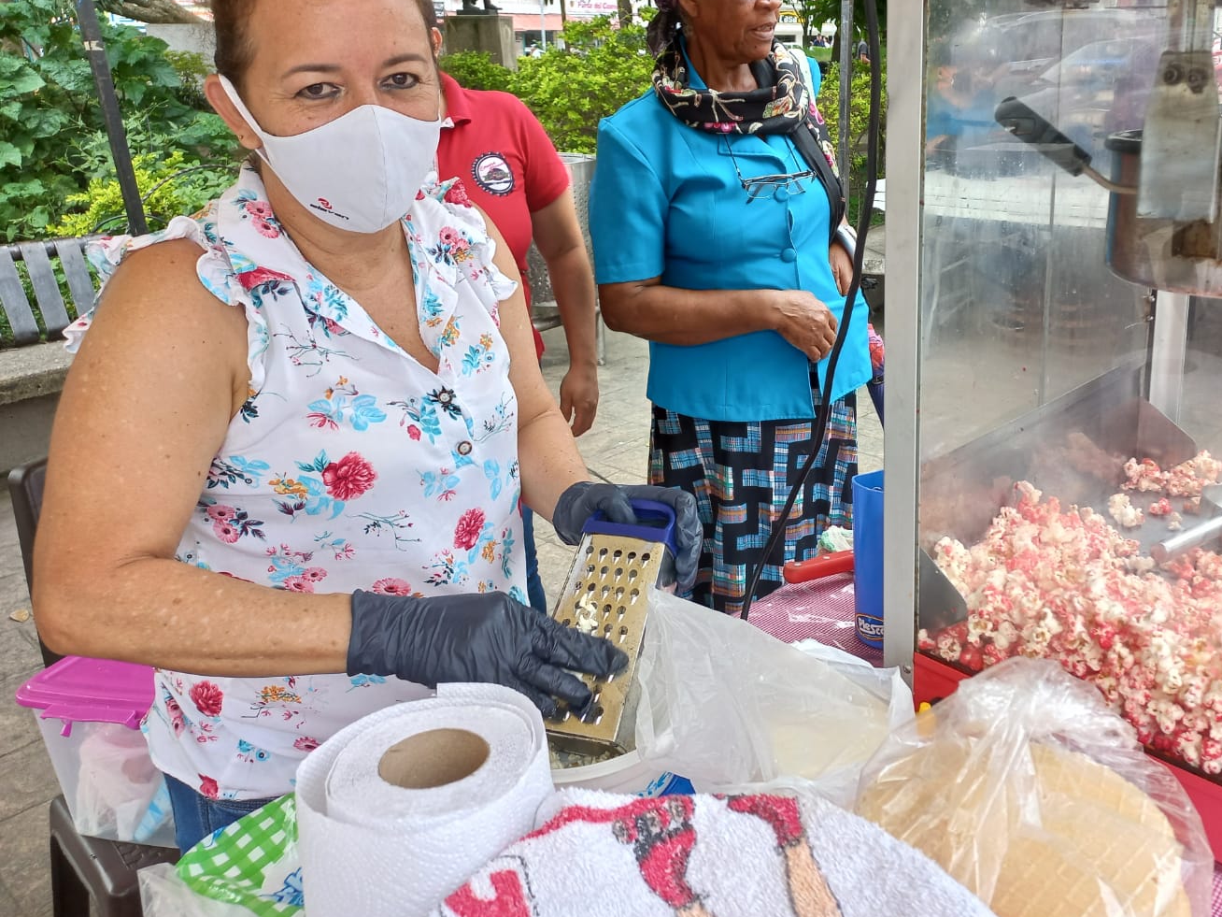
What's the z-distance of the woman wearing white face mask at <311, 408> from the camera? 41.2 in
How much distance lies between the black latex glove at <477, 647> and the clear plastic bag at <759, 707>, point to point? 9.4 in
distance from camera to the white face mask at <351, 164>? 41.7 in
